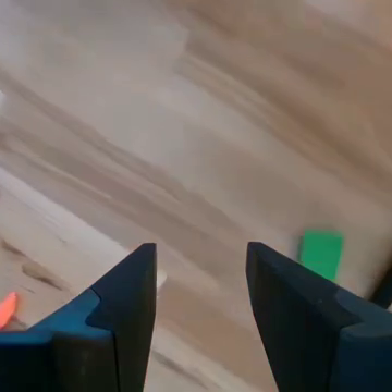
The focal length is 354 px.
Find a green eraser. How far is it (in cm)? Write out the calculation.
Location: (320, 254)
Edge pixels: (299, 247), (341, 258)
Size in the image = √((341 - 299)² + (258 - 247)²) = 43 px
Physical size ≈ 2.3 cm
Distance from the camera = focal length × physical size / size in the image = 354 × 2.3 / 43 = 18.9 cm
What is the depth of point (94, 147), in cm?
21.2
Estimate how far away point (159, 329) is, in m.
0.22
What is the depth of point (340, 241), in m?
0.19
